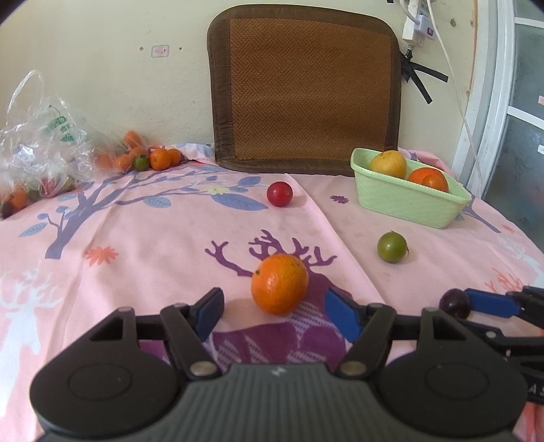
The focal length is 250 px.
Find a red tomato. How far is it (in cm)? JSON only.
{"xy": [280, 192], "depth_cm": 28.2}
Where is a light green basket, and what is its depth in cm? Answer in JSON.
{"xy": [390, 195], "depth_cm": 28.6}
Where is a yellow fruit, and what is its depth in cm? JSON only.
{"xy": [390, 163], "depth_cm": 35.5}
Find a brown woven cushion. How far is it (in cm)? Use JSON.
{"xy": [306, 83], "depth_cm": 41.4}
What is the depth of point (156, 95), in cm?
38.3
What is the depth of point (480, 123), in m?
0.474
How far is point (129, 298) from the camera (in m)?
0.154
